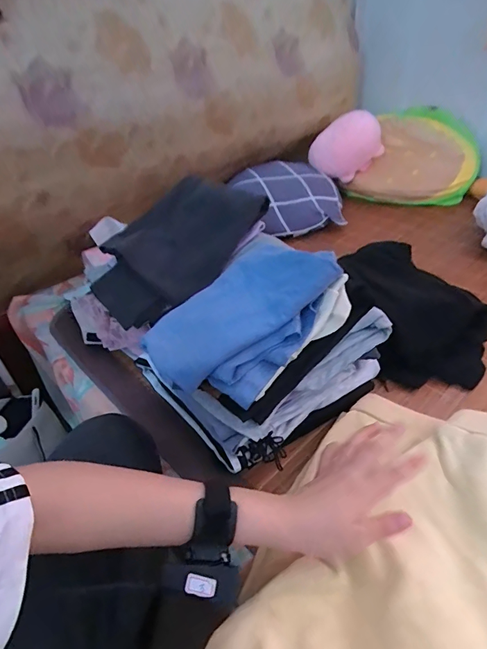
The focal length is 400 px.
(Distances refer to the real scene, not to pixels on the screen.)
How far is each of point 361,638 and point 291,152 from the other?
1119 mm

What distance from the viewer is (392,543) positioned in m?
0.37

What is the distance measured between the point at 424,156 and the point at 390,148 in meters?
0.09

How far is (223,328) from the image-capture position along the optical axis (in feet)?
1.48

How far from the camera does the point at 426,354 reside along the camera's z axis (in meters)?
0.59

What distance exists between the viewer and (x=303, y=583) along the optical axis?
364 millimetres

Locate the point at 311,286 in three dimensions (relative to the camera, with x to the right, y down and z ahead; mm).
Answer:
(77, -43, 457)

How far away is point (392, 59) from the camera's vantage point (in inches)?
45.61

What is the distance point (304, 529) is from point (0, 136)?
2.164ft

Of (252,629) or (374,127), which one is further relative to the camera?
(374,127)

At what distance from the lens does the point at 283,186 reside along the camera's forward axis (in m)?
1.00

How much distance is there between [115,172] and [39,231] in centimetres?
18.4

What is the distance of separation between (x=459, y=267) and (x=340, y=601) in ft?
2.34

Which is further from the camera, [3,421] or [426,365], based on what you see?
[3,421]

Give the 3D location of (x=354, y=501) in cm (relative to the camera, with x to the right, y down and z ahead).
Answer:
(9.9, 15.8, 35.6)

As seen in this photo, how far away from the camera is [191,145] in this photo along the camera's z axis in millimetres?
869

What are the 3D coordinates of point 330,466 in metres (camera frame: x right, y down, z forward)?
(0.088, 0.144, 0.403)

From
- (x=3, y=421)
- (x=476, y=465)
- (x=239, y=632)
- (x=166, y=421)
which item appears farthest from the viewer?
(x=3, y=421)

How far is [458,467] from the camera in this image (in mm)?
429

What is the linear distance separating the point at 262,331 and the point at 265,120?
2.578 ft

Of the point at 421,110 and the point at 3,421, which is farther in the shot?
the point at 421,110

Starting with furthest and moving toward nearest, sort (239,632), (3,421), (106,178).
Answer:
(106,178) → (3,421) → (239,632)

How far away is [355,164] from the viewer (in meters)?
1.10
